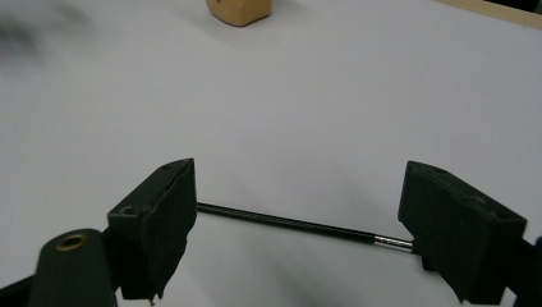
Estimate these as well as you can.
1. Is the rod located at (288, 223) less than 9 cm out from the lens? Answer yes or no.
no
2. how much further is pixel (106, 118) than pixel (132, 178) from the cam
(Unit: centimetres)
4.1
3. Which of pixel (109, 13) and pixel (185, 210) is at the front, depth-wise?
pixel (185, 210)
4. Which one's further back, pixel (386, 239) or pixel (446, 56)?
pixel (446, 56)
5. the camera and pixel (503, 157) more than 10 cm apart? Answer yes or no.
yes
